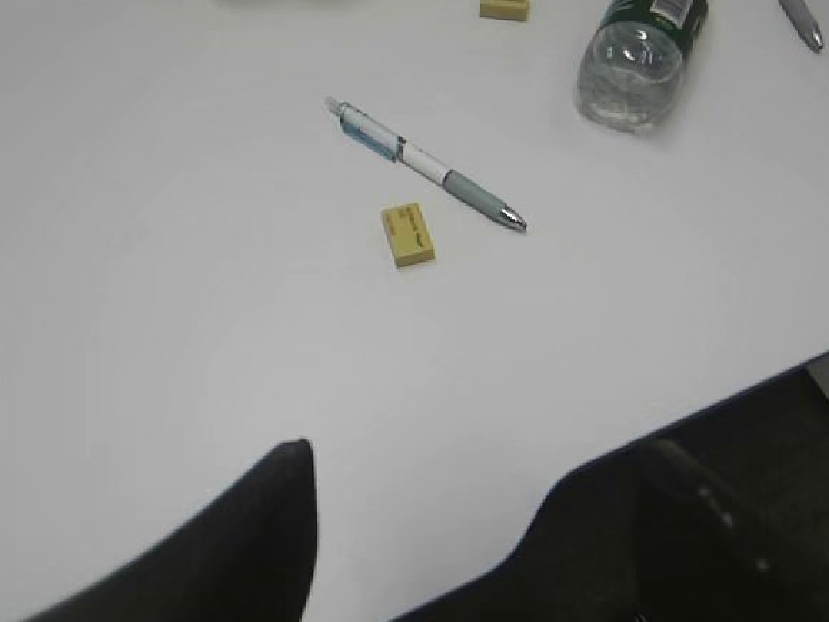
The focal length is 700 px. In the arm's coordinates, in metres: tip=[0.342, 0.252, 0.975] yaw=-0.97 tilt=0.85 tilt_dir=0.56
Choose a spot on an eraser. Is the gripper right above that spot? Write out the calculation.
Eraser: at (410, 236)
Going straight down, the gripper lands at: (442, 602)
Error right in the picture: about -0.021 m
Error up in the picture: about 0.180 m
Picture right, in the arm's axes = (cos(yaw), sin(yaw)) = (cos(-0.97), sin(-0.97)) = (0.565, -0.825)
Picture up, in the arm's axes = (-sin(yaw), cos(yaw)) = (0.825, 0.565)
Move = error right * picture right + error up * picture up = -0.021 * (0.565, -0.825) + 0.180 * (0.825, 0.565) = (0.137, 0.119) m
New position = tip + move = (0.342, 0.252) + (0.137, 0.119) = (0.479, 0.371) m
Distance to move = sqrt(0.137^2 + 0.119^2) = 0.181 m
Lined up (within 0.02 m)? 0.181 >= 0.02, so no
